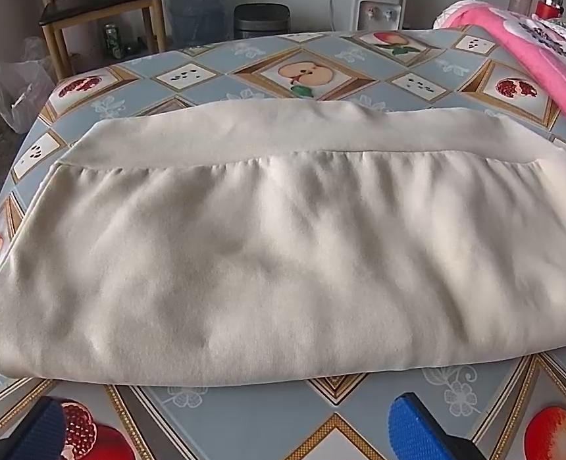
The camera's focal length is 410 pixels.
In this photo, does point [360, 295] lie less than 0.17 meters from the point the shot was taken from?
no
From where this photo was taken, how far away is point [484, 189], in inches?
Close to 11.4 inches.
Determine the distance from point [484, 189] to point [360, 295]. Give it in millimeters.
Roughly 151 millimeters in a straight line.
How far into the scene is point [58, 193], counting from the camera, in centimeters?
Around 28.0 centimeters.
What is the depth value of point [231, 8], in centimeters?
Point [231, 8] sits about 175.9 centimeters away.
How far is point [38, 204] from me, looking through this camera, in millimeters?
It's roughly 267 millimeters from the lens.
